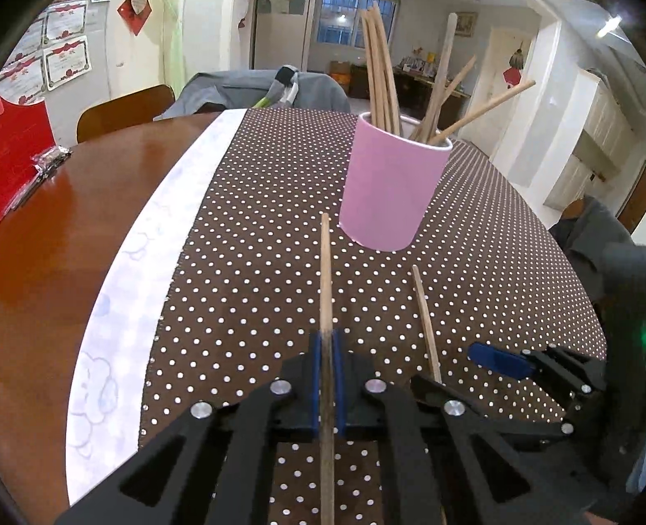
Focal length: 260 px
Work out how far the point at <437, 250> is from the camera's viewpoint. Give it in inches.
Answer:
9.3in
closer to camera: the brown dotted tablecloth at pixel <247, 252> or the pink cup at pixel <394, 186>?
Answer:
the pink cup
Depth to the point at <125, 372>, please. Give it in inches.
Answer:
4.8in
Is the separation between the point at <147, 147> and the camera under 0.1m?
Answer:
no
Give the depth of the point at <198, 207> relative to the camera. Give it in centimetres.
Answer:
23.5cm
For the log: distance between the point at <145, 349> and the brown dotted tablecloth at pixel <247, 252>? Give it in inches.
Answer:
4.4in
